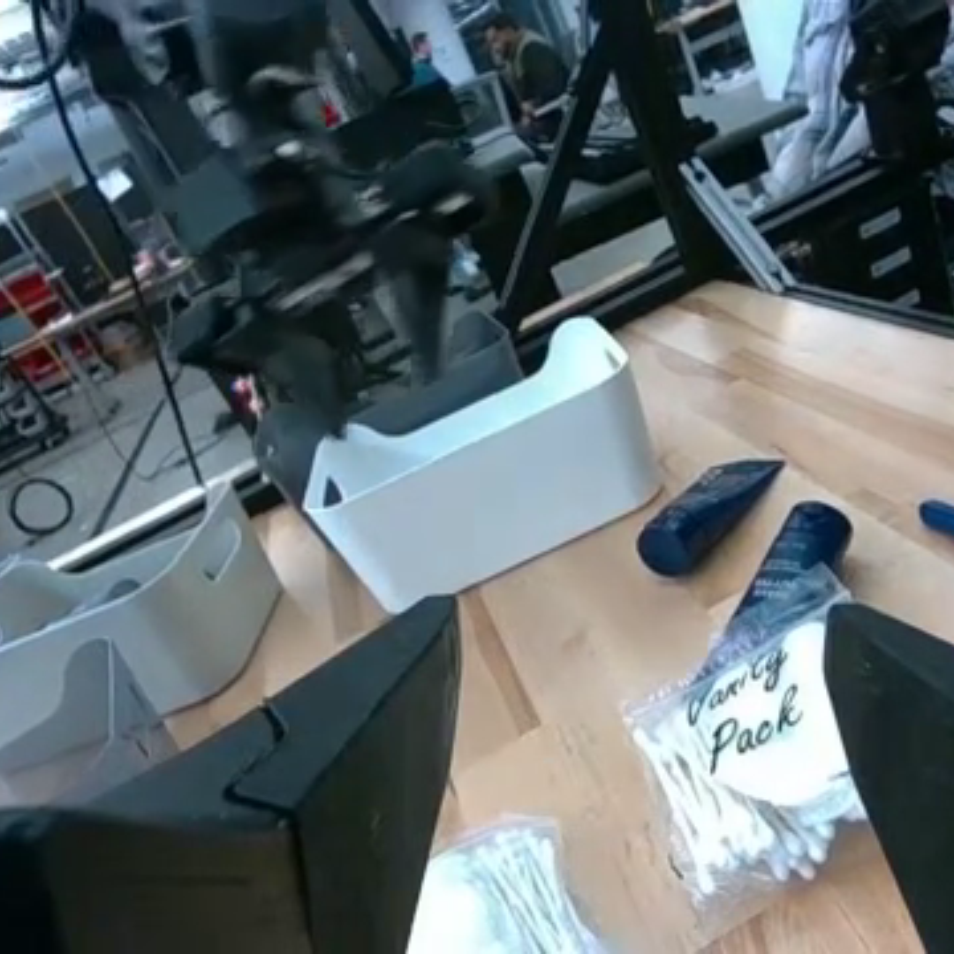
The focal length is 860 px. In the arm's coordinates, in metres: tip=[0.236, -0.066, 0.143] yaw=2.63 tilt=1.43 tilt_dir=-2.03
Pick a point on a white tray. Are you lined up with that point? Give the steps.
White tray: pixel (443, 502)
Where the gripper would land if it went straight down: below the picture
Gap right in the picture ≈ -0.120 m
Gap up in the picture ≈ 0.285 m
Picture right, in the arm's axes = (cos(yaw), sin(yaw)) = (cos(2.63), sin(2.63)) = (-0.872, 0.490)
Picture up, in the arm's axes = (-sin(yaw), cos(yaw)) = (-0.490, -0.872)
Move = gap right × picture right + gap up × picture up = -0.120 × (-0.872, 0.490) + 0.285 × (-0.490, -0.872) = (-0.035, -0.307) m
New position = tip + move = (0.236, -0.066) + (-0.035, -0.307) = (0.201, -0.373) m
Distance to move = √((-0.035)² + (-0.307)²) = 0.309 m
Lined up (within 0.02 m)? 0.309 ≥ 0.02, so no
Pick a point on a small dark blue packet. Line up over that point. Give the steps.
Small dark blue packet: pixel (708, 507)
Where the gripper would land if it went straight down: below the picture
Gap right in the picture ≈ 0.003 m
Gap up in the picture ≈ 0.261 m
Picture right, in the arm's axes = (cos(yaw), sin(yaw)) = (cos(2.63), sin(2.63)) = (-0.872, 0.490)
Picture up, in the arm's axes = (-sin(yaw), cos(yaw)) = (-0.490, -0.872)
Move = gap right × picture right + gap up × picture up = 0.003 × (-0.872, 0.490) + 0.261 × (-0.490, -0.872) = (-0.131, -0.226) m
New position = tip + move = (0.236, -0.066) + (-0.131, -0.226) = (0.105, -0.292) m
Distance to move = √((-0.131)² + (-0.226)²) = 0.261 m
Lined up to begin with (within 0.02 m)? 0.261 ≥ 0.02, so no
